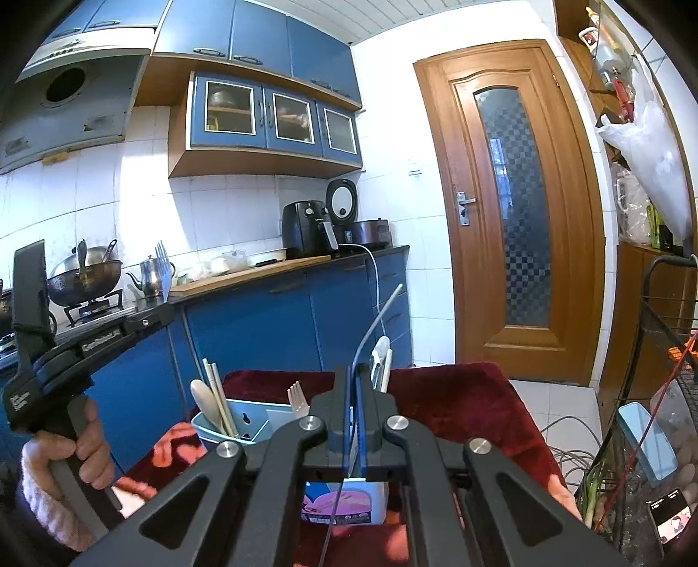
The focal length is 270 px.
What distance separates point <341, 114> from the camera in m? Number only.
1.35
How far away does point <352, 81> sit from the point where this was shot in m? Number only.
1.29
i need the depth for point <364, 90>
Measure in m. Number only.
1.35
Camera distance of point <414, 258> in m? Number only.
1.52
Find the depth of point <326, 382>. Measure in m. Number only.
0.50
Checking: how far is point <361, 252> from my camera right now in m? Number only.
1.26
